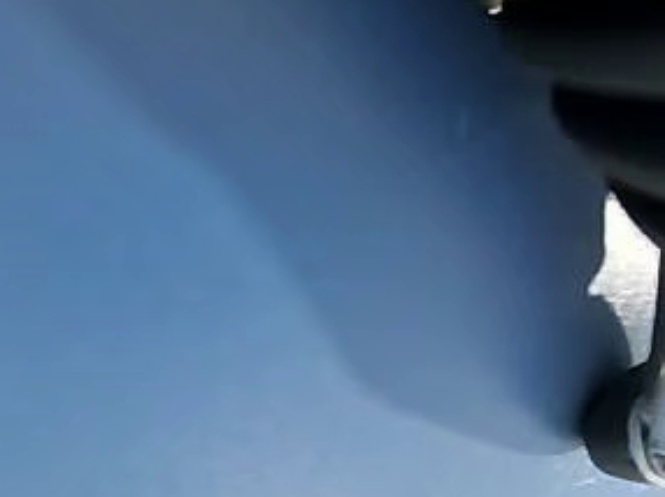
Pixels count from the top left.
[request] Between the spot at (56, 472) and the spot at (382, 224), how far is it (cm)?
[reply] 4.9 centimetres
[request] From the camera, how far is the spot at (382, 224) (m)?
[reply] 0.094 metres
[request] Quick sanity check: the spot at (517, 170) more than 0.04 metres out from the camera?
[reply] yep
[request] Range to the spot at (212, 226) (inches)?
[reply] 3.3 inches
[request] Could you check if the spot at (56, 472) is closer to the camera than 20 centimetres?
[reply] yep
